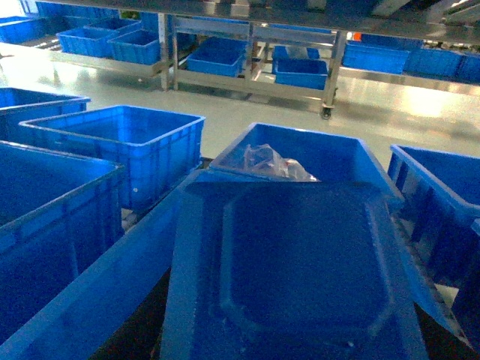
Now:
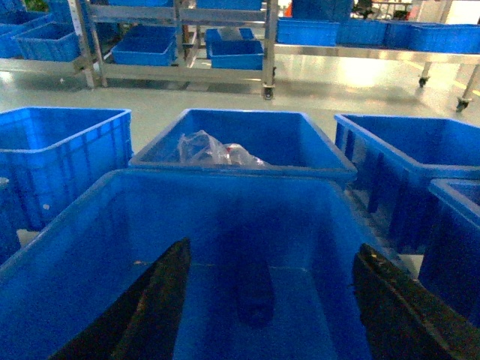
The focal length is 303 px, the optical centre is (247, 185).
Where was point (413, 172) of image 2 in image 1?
[459, 209]
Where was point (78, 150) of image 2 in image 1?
[164, 147]
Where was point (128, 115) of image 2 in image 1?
[202, 121]
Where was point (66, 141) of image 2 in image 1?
[158, 139]
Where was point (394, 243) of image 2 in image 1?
[433, 273]
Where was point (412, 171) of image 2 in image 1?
[457, 208]
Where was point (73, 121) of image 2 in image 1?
[155, 121]
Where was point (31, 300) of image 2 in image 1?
[146, 255]
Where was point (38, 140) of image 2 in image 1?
[125, 133]
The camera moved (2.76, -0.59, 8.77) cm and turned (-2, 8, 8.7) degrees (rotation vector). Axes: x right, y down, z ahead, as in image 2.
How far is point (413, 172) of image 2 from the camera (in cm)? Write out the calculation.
Same point in image 1: (459, 209)
Lens distortion: small
Without the rotation = (459, 209) rotated by (2, -8, -8.7) degrees = (402, 170)
Parallax in x = 402 − 413 = -11 px
Pixels from centre = 402 − 247 = 155 px
Depth = (focal length × move right − pixels from centre × move ahead) ÷ parallax = (303 × 2.76 − 155 × 8.77) ÷ (-11) = (836.28 − 1359.35) ÷ (-11) = -523.07 ÷ (-11) = 47.6 cm
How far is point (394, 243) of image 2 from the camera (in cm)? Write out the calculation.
Same point in image 1: (433, 273)
Lens distortion: small
Without the rotation = (433, 273) rotated by (2, -8, -8.7) degrees = (387, 232)
Parallax in y = 232 − 243 = -11 px
Pixels from centre = 232 − 185 = 47 px
Depth = (focal length × move down − pixels from centre × move ahead) ÷ parallax = (303 × (-0.59) − 47 × 8.77) ÷ (-11) = (-178.77 − 412.19) ÷ (-11) = -590.96 ÷ (-11) = 53.7 cm
